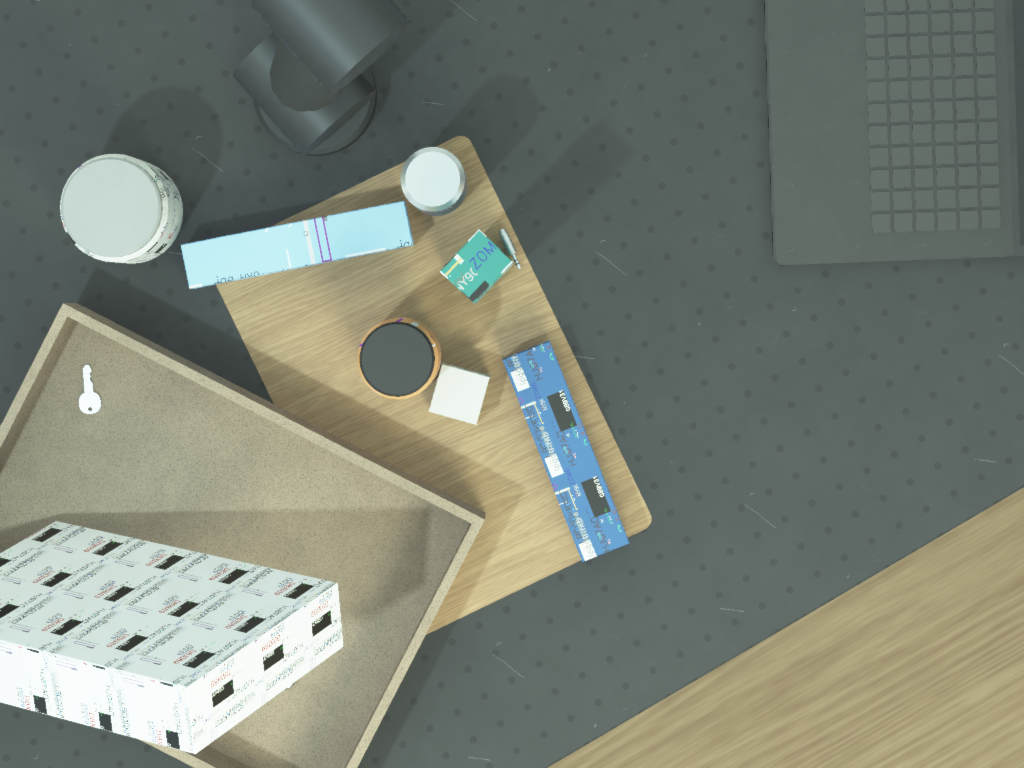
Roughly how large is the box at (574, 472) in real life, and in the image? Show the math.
Real size ≈ 18.6 cm
Edge pixels: (526, 350), (605, 552)
Size in pixels = √((605 - 526)² + (552 - 350)²) = 217 px
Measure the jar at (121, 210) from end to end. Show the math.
Real size ≈ 8.7 cm
Edge pixels: (111, 261), (132, 157)
Size in pixels = √((132 - 111)² + (261 - 157)²) = 106 px
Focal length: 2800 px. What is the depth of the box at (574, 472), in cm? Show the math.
Depth = focal length × real size / size in pixels = 2800 × 18.6 / 217 = 240.0 cm
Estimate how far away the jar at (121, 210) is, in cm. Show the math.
Depth = focal length × real size / size in pixels = 2800 × 8.7 / 106 = 229.8 cm
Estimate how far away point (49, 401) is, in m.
2.43
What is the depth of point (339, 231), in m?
2.39
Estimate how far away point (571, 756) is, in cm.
307.5
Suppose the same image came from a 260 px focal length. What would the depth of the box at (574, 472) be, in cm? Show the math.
Depth = focal length × real size / size in pixels = 260 × 18.6 / 217 = 22.3 cm
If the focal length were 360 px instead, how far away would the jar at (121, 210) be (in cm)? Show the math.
Depth = focal length × real size / size in pixels = 360 × 8.7 / 106 = 29.5 cm
